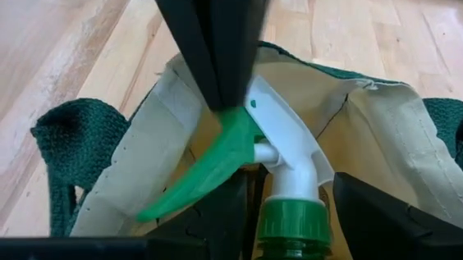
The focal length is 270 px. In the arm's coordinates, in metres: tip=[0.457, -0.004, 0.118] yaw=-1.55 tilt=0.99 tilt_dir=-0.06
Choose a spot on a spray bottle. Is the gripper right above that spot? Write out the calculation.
Spray bottle: at (286, 202)
Where the gripper would land: (289, 183)
Gap right in the picture ≈ -0.001 m
Gap up in the picture ≈ -0.007 m
Picture right, in the arm's axes = (cos(yaw), sin(yaw)) = (cos(-1.55), sin(-1.55)) = (0.021, -1.000)
Picture up, in the arm's axes = (-sin(yaw), cos(yaw)) = (1.000, 0.021)
Move = gap right × picture right + gap up × picture up = -0.001 × (0.021, -1.000) + (-0.007) × (1.000, 0.021) = (-0.007, 0.001) m
New position = tip + move = (0.457, -0.004) + (-0.007, 0.001) = (0.450, -0.003) m
Distance to move = √((-0.007)² + 0.001²) = 0.007 m
Lined up (within 0.02 m)? 0.007 < 0.02, so yes
